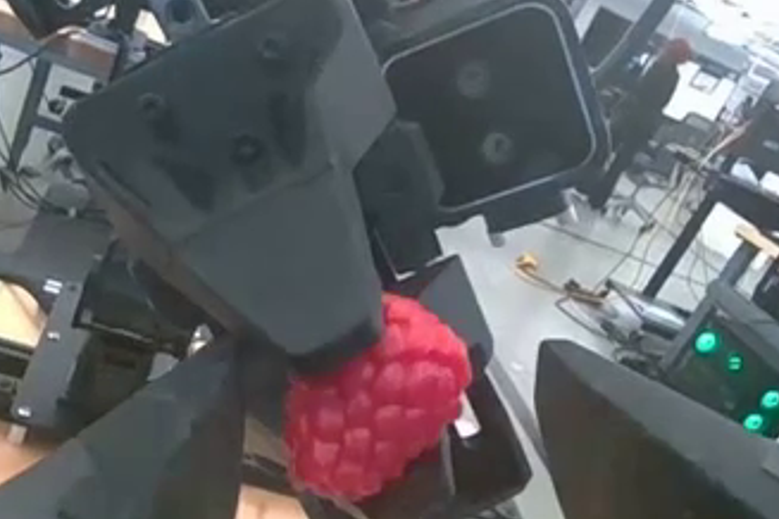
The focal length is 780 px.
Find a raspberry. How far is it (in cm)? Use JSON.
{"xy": [370, 413], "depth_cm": 10.6}
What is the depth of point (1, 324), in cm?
66.3
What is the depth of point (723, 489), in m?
0.067
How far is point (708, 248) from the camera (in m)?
4.046
